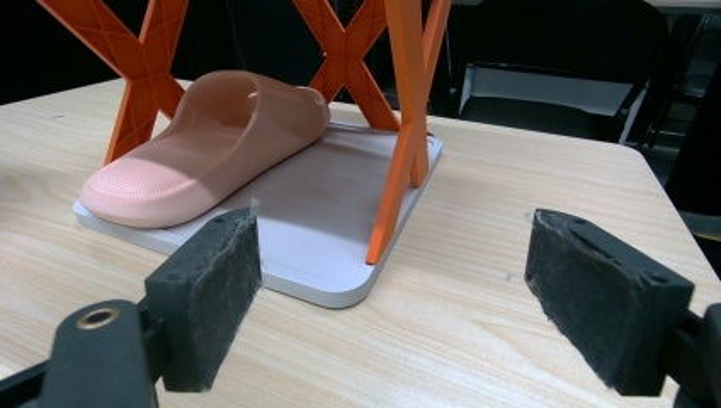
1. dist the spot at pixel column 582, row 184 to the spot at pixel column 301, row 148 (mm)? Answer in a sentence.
The direct distance between the spot at pixel column 582, row 184 and the spot at pixel column 301, row 148 works out to 272 mm.
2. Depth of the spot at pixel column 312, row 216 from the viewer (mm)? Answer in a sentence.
In camera coordinates, the spot at pixel column 312, row 216 has a depth of 273 mm.
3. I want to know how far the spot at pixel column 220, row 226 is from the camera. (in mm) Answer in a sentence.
Judging by eye, the spot at pixel column 220, row 226 is 85 mm from the camera.
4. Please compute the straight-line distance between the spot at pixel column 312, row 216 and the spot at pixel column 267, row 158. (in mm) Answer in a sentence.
The spot at pixel column 312, row 216 and the spot at pixel column 267, row 158 are 85 mm apart.
